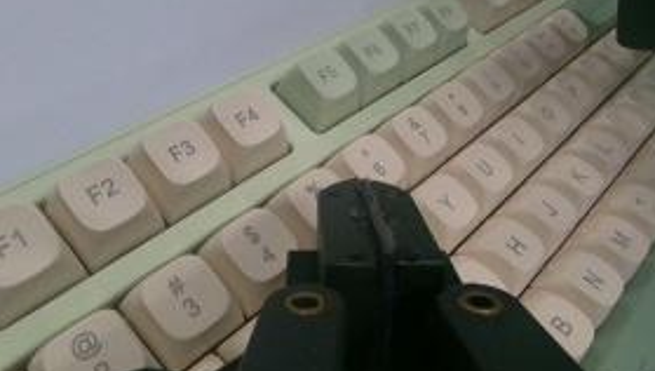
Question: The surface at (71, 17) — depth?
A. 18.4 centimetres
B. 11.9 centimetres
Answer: A.

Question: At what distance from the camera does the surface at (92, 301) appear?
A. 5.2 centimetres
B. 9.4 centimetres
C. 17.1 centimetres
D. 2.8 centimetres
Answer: B.

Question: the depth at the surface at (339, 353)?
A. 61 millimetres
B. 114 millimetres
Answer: A.

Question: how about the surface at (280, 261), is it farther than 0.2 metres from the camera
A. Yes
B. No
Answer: B.

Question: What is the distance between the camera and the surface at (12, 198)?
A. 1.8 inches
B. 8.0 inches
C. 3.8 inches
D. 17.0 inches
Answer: C.

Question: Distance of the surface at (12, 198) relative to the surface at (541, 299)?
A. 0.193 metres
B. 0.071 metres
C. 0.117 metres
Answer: C.

